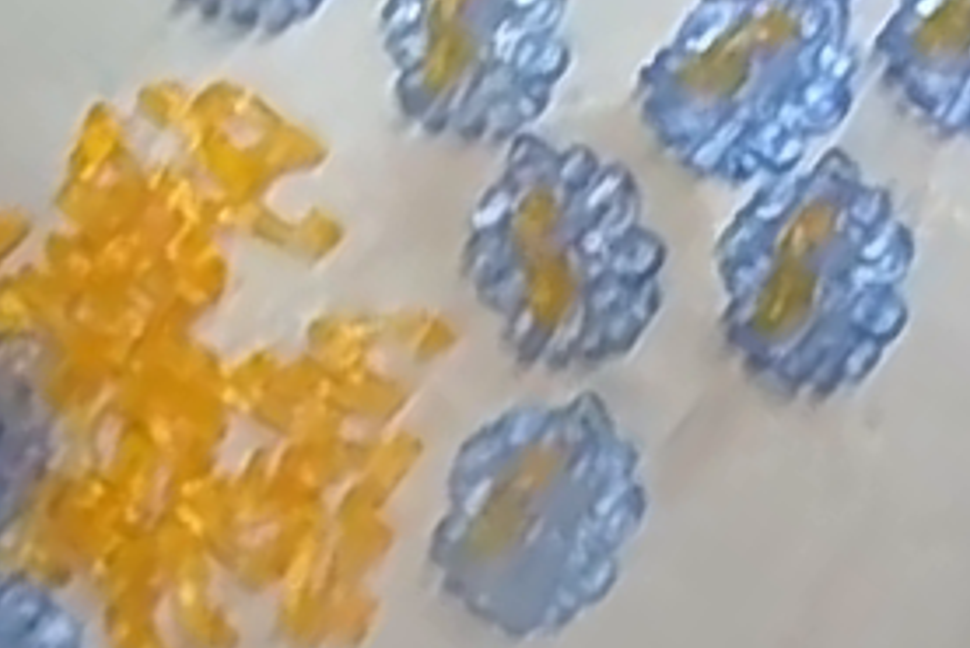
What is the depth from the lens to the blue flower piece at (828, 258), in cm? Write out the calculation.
Edges: (826, 153), (826, 395)
Actual size across the view ≈ 4.0 cm
Apparent size = 395 - 153 = 242 px
Focal length ≈ 2040 px
Distance from the camera = focal length * actual size / apparent size = 2040 * 4.0 / 242 = 33.7 cm
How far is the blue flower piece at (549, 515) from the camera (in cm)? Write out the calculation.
Edges: (540, 405), (540, 633)
Actual size across the view ≈ 3.7 cm
Apparent size = 633 - 405 = 228 px
Distance from the camera = focal length * actual size / apparent size = 2040 * 3.7 / 228 = 33.1 cm
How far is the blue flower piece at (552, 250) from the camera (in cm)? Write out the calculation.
Edges: (550, 144), (551, 367)
Actual size across the view ≈ 3.8 cm
Apparent size = sqrt((551 - 550)^2 + (367 - 144)^2) = 223 px
Distance from the camera = focal length * actual size / apparent size = 2040 * 3.8 / 223 = 34.8 cm
